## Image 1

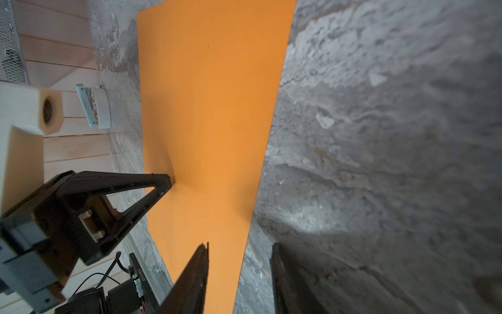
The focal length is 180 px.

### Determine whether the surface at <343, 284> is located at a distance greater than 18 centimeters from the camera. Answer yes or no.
No

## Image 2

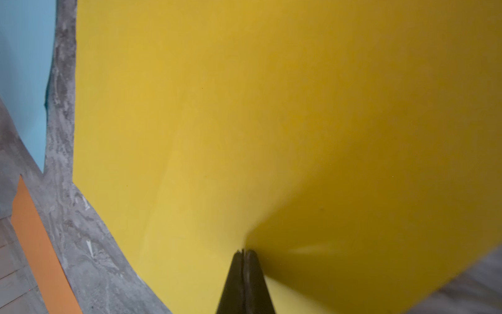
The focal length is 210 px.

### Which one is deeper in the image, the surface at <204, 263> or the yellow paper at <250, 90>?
surface at <204, 263>

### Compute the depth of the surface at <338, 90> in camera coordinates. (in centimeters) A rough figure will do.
7

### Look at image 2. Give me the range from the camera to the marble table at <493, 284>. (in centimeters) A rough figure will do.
6

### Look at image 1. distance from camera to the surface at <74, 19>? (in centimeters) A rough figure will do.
48

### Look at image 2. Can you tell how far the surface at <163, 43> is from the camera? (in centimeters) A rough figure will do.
9

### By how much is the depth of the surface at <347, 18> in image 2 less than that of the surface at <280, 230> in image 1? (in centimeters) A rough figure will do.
3

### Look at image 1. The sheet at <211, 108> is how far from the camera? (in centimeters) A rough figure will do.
12

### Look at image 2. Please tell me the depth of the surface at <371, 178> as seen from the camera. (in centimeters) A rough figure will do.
7

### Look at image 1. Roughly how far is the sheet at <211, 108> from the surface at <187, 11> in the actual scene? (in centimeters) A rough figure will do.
7

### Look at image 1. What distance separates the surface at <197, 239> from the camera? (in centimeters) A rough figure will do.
17

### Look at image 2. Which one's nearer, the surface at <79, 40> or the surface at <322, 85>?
surface at <322, 85>

